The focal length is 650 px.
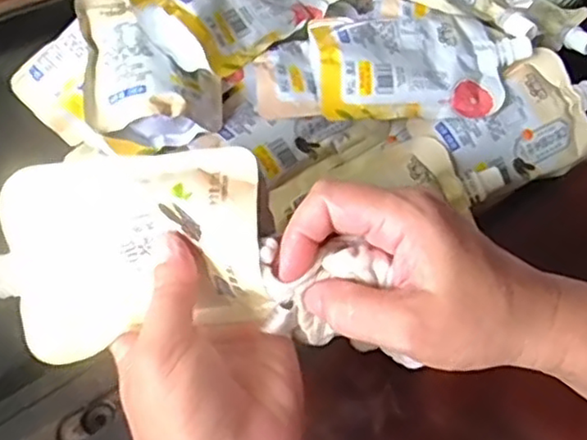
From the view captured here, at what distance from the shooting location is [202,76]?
44.5 centimetres

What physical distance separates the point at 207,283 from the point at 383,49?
196 mm

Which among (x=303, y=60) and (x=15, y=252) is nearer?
(x=15, y=252)

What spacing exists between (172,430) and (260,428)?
0.036 m

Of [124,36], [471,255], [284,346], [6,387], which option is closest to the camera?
[471,255]

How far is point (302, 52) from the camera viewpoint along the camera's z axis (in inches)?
17.89

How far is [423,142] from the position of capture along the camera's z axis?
0.426 meters

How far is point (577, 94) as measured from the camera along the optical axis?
0.438 meters

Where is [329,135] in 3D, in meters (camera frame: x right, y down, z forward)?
(0.026, -0.060, 0.450)

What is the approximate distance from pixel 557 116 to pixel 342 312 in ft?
0.805

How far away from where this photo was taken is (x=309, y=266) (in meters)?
0.303

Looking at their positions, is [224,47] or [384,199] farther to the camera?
[224,47]

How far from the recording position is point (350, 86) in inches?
16.14

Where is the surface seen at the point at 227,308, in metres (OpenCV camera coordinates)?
(-0.030, 0.042, 0.332)

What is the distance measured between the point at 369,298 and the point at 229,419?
0.074 metres

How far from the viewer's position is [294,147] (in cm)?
43.8

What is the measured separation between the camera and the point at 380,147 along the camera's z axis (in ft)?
1.475

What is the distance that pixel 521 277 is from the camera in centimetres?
29.1

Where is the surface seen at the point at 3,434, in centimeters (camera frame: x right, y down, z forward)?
(-15.0, 11.1, 38.7)

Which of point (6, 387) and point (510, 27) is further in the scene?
point (510, 27)

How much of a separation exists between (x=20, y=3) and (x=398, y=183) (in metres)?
0.379

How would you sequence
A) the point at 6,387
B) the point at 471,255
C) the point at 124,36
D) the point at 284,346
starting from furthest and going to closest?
the point at 124,36
the point at 6,387
the point at 284,346
the point at 471,255

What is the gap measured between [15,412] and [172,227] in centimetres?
15.6
